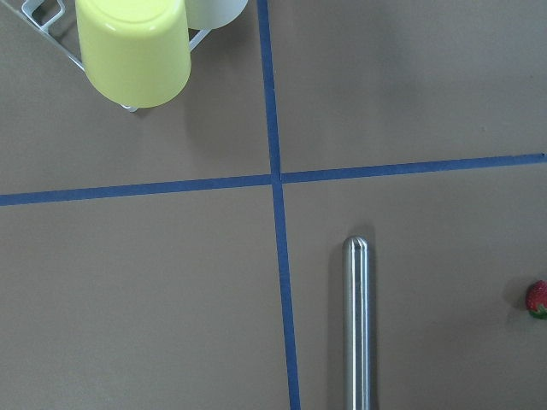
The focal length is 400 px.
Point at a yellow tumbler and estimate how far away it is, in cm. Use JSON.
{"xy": [133, 40], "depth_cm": 22.1}
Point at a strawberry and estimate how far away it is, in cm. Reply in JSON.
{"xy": [532, 307], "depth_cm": 37.2}
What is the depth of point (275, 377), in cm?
37.7
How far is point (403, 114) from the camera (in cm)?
38.1
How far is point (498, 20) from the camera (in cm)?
38.4
